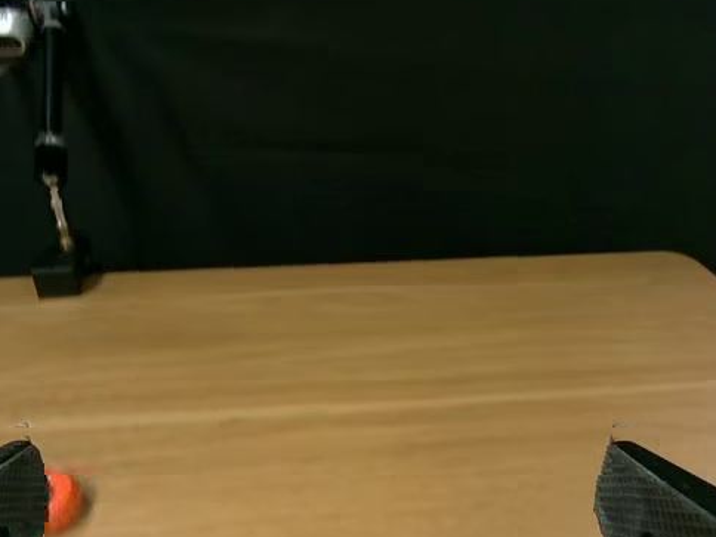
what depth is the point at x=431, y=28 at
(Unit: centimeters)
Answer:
Approximately 63.8 centimeters.
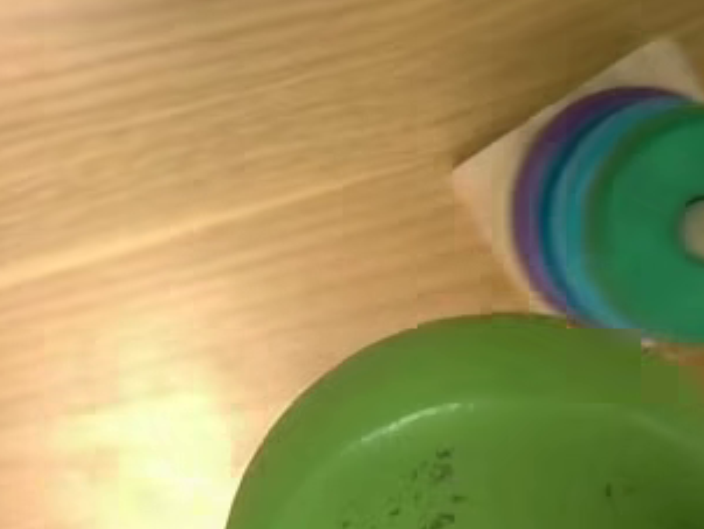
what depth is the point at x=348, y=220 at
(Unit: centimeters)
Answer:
Approximately 30.8 centimeters.
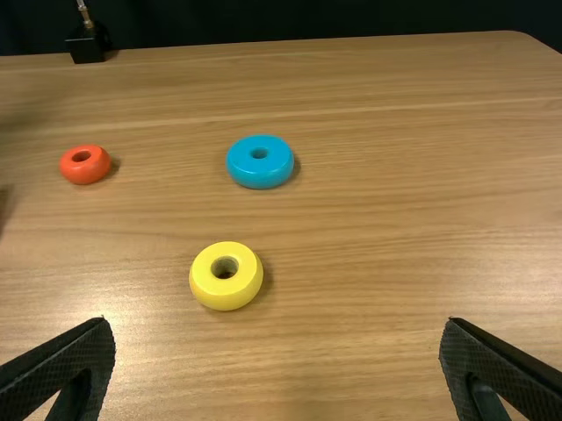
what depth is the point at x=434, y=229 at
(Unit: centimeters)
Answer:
Approximately 27.1 centimeters.
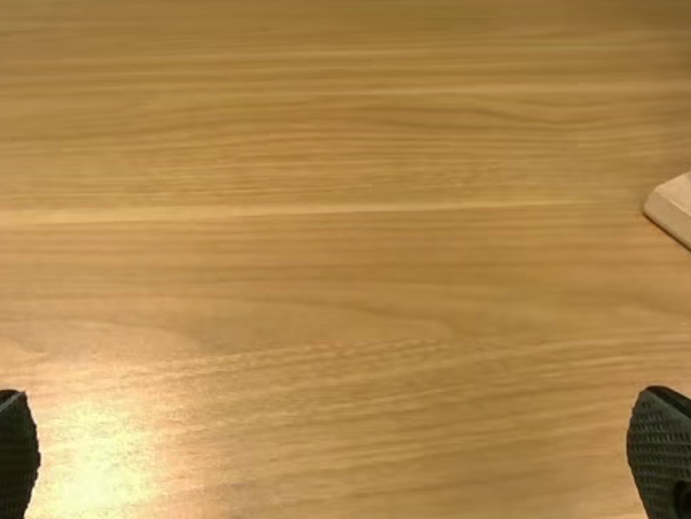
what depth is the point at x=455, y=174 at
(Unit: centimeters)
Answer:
Approximately 34.2 centimeters.
